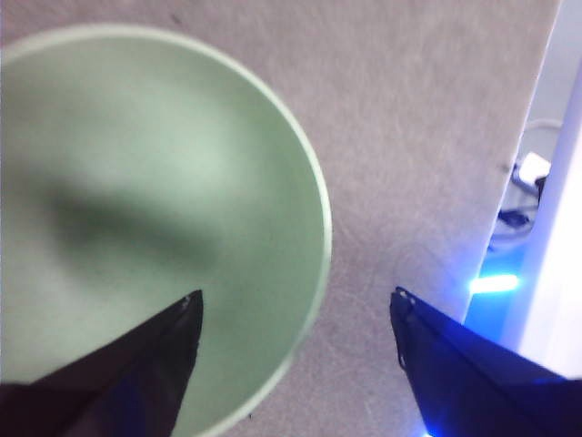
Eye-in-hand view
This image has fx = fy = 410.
Q1. Could you estimate how far the point at <464, 373> is from the camera? No need to be exact. Don't use digits.
A1. Three inches.

Q2. I'm checking: the point at <424, 311> further than 2 inches from the camera? (yes/no)
A2. Yes.

Q3. How far back from the lens is the point at <301, 109>? No need to be exact. Don't use digits.
A3. Ten inches.

Q4. Is the distance from the camera to the point at <139, 250> smaller than the distance from the camera to the point at <436, 257>? (yes/no)
A4. Yes.

